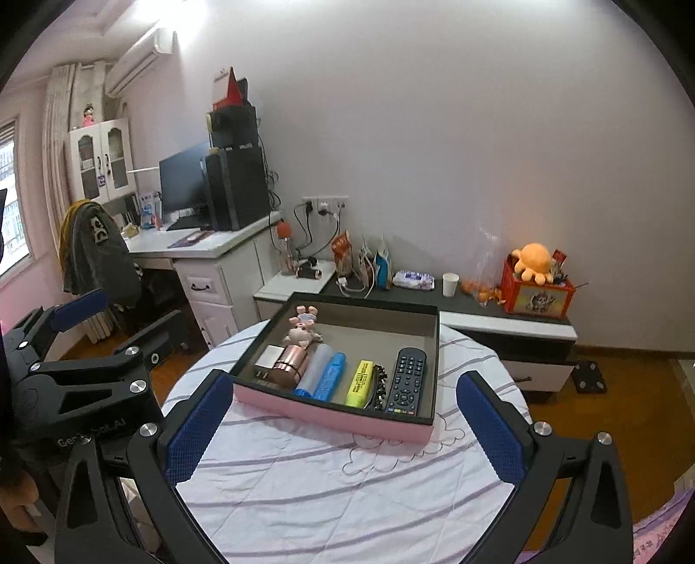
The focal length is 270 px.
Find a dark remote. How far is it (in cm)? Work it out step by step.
Position in the image: (411, 363)
Edges: (393, 378), (422, 385)
Size in the image = sqrt((422 - 393)^2 + (385 - 378)^2) = 30 px
True size: about 4.2 cm
Depth = focal length * true size / size in the image = 270 * 4.2 / 30 = 37.8 cm
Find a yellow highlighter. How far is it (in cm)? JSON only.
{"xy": [360, 386], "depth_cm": 36.3}
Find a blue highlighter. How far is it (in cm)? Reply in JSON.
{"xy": [329, 380], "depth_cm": 37.9}
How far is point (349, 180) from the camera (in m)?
1.18
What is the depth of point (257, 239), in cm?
119.0
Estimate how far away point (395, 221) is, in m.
1.20
